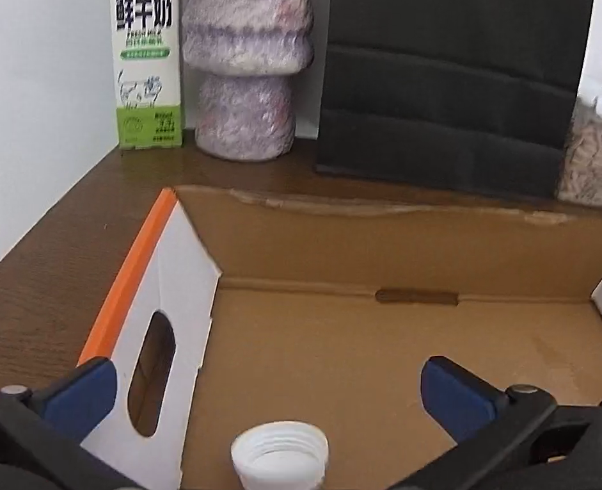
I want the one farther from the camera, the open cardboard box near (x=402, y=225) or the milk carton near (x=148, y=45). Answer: the milk carton
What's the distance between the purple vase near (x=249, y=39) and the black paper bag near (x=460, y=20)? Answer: 7.8 inches
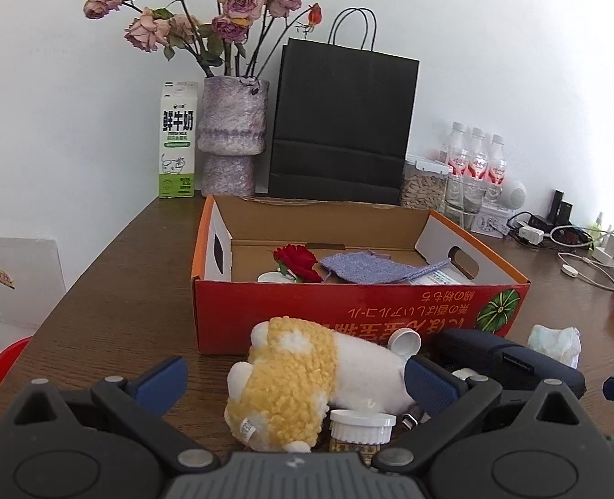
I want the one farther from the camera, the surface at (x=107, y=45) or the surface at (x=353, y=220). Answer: the surface at (x=107, y=45)
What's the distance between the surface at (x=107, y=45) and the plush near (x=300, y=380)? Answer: 31.7 inches
